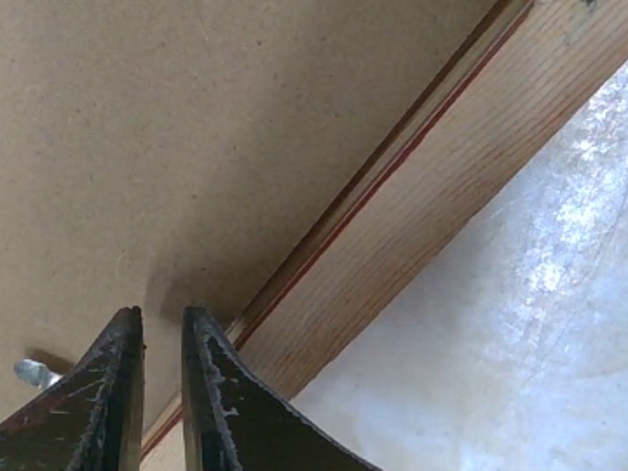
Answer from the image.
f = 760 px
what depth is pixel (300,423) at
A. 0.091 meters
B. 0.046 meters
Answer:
A. 0.091 meters
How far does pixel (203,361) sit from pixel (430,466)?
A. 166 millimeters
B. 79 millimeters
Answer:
B. 79 millimeters
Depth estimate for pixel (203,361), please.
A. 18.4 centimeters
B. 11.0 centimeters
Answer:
B. 11.0 centimeters
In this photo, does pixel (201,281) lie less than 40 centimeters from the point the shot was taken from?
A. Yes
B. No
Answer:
A. Yes
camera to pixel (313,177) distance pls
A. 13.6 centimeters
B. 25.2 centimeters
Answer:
A. 13.6 centimeters
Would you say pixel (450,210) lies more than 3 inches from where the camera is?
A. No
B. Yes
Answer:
B. Yes
